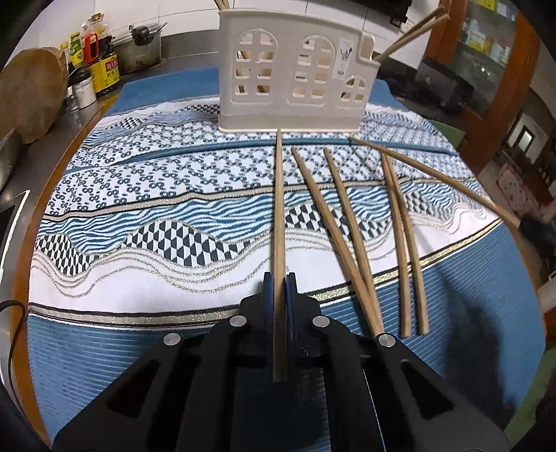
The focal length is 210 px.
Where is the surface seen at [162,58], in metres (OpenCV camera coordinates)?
(-0.508, -0.712, 0.601)

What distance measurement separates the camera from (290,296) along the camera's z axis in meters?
0.10

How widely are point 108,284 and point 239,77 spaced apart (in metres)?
0.22

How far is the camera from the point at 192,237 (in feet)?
0.48

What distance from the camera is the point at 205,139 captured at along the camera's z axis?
21.0cm

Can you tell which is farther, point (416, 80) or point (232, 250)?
point (416, 80)

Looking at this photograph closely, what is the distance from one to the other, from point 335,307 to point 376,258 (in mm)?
55

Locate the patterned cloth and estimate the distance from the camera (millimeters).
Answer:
(156, 208), 156 millimeters

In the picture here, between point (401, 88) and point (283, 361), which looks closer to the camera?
point (283, 361)

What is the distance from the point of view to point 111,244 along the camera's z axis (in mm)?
131

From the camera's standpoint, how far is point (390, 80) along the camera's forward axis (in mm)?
695

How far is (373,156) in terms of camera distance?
241 millimetres

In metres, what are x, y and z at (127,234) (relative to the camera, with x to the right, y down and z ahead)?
(-0.121, 0.008, 0.138)

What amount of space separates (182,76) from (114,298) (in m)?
0.44

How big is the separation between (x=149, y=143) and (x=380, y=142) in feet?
0.97

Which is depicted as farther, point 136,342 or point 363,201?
point 363,201

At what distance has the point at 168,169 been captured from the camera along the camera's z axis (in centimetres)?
18.0

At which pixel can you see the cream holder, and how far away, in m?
(295, 83), 0.191 m

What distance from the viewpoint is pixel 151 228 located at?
0.14m
